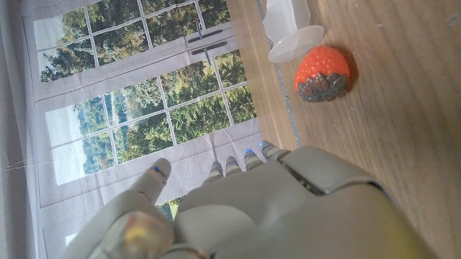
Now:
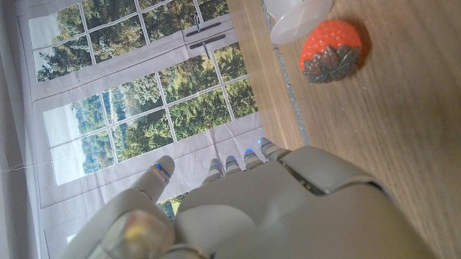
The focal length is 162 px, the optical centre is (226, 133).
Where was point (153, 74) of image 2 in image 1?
[154, 78]
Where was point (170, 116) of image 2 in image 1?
[170, 120]
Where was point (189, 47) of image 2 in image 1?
[191, 52]
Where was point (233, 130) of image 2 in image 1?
[232, 135]
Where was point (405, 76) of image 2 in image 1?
[386, 104]
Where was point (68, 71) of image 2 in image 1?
[71, 73]
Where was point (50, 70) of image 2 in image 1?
[54, 71]
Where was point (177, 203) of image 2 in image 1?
[175, 205]
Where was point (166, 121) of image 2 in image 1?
[166, 125]
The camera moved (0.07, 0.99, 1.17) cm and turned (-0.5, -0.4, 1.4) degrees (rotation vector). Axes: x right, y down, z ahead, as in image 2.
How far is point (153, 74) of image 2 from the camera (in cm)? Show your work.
In image 1: (154, 78)
Lens distortion: small, but non-square pixels can throw off triangulation
Depth by eye ≈ 54.3 cm
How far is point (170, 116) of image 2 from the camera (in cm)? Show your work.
In image 1: (170, 120)
Lens distortion: small
With the camera's turn undone = (170, 120) rotated by (0.5, 0.4, -1.4) degrees = (171, 120)
Parallax in y = 120 − 116 = 4 px, too small to triangulate
Depth by eye ≈ 52.6 cm
